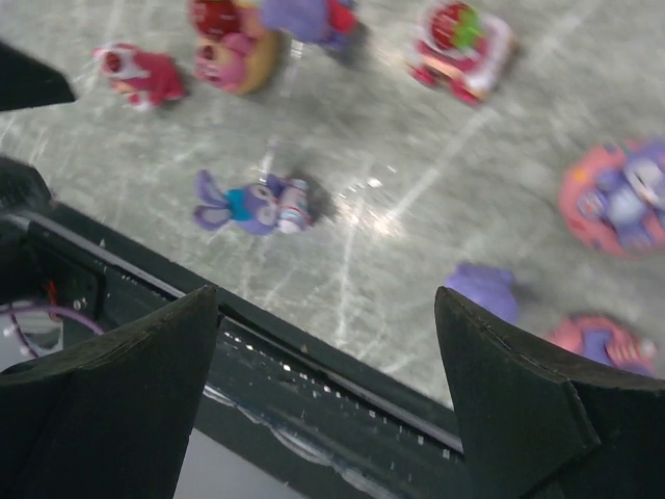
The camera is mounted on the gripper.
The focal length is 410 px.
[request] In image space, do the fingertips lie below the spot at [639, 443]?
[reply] no
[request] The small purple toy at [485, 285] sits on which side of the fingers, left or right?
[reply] right
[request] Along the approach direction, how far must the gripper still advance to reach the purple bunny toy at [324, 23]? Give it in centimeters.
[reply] 17.5 centimeters
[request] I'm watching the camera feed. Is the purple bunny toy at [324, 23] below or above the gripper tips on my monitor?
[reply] above
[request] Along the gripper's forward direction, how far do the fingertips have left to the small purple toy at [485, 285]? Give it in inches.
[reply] 1.9 inches
